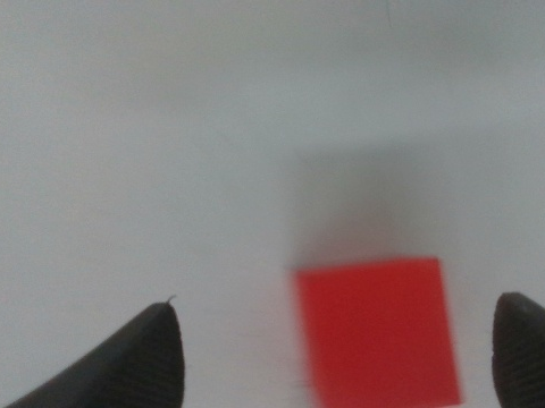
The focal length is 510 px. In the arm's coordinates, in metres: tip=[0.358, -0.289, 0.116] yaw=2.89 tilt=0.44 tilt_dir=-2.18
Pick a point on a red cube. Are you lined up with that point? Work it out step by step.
Red cube: at (375, 319)
Where the gripper would land: (309, 306)
Gap right in the image ≈ 0.021 m
Gap up in the image ≈ -0.005 m
Image right, in the arm's axes = (cos(yaw), sin(yaw)) = (cos(2.89), sin(2.89)) = (-0.969, 0.249)
Image up, in the arm's axes = (-sin(yaw), cos(yaw)) = (-0.249, -0.969)
Move = gap right · image right + gap up · image up = 0.021 · (-0.969, 0.249) + (-0.005) · (-0.249, -0.969) = (-0.019, 0.010) m
New position = tip + move = (0.358, -0.289) + (-0.019, 0.010) = (0.339, -0.279) m
Length of the move = √((-0.019)² + 0.010²) = 0.021 m
Lined up (within 0.02 m)? 0.021 ≥ 0.02, so no
